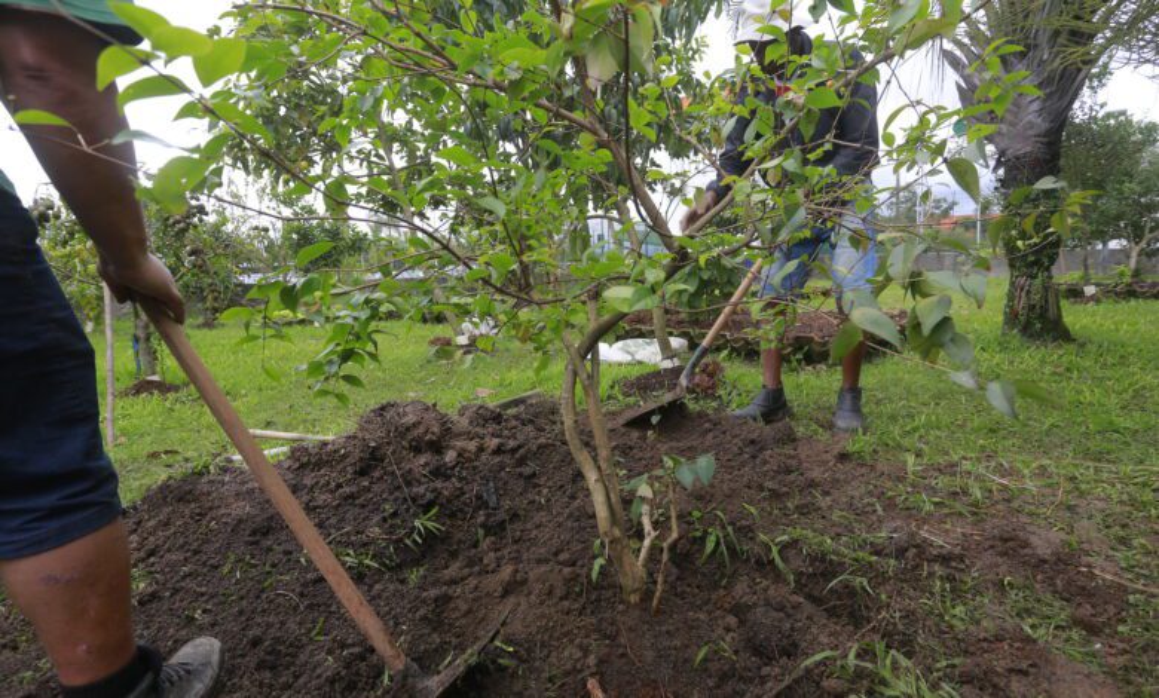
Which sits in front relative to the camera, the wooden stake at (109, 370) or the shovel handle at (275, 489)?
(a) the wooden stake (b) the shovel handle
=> b
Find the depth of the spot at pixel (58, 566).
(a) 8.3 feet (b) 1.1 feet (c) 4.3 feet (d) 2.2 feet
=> c
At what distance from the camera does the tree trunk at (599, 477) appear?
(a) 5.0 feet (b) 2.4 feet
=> a
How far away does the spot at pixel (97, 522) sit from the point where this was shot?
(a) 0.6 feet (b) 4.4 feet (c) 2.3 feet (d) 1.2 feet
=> b
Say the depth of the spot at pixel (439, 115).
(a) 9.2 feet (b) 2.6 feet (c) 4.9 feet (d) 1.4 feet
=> c
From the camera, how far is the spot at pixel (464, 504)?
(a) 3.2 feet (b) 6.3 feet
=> b
